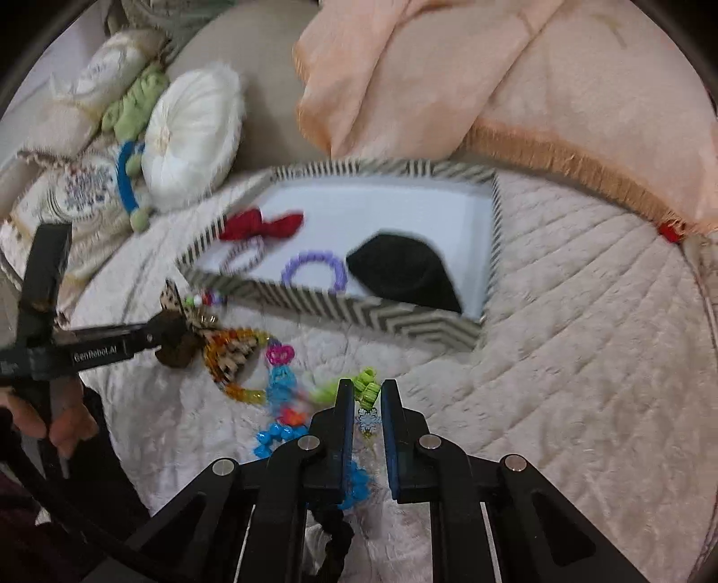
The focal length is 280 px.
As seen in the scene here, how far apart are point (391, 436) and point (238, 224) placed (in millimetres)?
316

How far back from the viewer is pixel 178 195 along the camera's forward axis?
47.5 cm

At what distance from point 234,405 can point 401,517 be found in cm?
13.8

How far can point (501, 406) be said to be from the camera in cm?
15.1

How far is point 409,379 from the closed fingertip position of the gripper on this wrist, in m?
0.06

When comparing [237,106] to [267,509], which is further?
[237,106]

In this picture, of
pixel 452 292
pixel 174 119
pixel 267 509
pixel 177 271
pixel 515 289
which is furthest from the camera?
pixel 174 119

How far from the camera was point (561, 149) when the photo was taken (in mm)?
256

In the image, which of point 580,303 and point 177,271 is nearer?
point 580,303

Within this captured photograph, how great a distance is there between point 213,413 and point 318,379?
0.290 ft

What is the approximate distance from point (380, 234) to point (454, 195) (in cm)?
13.8

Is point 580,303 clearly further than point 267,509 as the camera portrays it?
Yes

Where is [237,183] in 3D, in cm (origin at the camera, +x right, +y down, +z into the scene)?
(-27.1, -29.7, 51.1)

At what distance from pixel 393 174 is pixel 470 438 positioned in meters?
0.31

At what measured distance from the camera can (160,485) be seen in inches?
5.83

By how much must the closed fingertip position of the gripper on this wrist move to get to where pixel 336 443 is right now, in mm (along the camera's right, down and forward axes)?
(-9, 2, -50)

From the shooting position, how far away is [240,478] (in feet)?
0.21

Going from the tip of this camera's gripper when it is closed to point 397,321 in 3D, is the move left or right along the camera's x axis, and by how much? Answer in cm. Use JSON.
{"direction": "right", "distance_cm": 2.3}

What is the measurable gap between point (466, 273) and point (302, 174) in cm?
29.5

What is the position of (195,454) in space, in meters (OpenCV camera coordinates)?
(-0.123, 0.101, 0.161)

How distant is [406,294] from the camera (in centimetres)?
17.2

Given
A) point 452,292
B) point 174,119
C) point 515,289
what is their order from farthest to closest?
point 174,119 > point 515,289 > point 452,292

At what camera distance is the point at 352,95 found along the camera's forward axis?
33.8cm

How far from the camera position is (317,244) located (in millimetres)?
282

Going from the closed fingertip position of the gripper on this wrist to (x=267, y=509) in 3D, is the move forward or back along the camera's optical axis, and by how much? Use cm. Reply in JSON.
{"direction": "back", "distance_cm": 7.8}

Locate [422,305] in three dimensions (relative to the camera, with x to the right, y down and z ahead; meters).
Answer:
(0.039, -0.008, 0.174)

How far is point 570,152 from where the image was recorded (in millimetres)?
252
